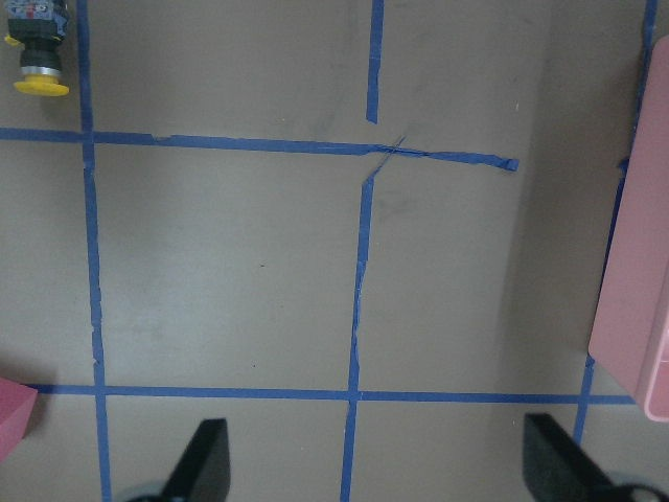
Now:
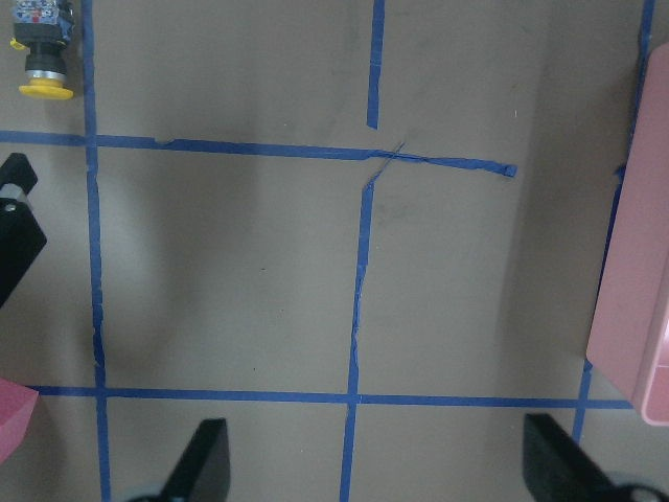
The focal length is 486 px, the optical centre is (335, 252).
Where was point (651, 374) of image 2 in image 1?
[655, 370]
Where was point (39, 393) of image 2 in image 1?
[38, 392]
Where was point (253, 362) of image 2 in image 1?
[253, 359]
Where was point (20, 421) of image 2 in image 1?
[19, 420]
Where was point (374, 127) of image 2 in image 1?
[374, 121]
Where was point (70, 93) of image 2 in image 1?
[66, 89]
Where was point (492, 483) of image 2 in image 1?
[494, 480]
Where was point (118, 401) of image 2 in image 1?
[117, 399]
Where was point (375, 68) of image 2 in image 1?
[374, 62]
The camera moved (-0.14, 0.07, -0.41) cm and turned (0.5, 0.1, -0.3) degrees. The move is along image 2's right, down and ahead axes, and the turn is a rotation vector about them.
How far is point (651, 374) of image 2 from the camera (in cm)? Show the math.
In image 1: (655, 370)
Lens distortion: small
Without the rotation = (655, 370) rotated by (-0.5, -0.1, 0.3) degrees = (654, 376)
Disparity in x = 654 - 651 = 3 px, too small to triangulate
Estimated depth ~ 38.1 cm
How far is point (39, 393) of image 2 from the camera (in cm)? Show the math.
In image 1: (38, 392)
Lens distortion: small
Without the rotation = (38, 392) rotated by (-0.5, -0.1, 0.3) degrees = (35, 395)
Disparity in x = 35 - 39 = -4 px, too small to triangulate
Estimated depth ~ 46.1 cm
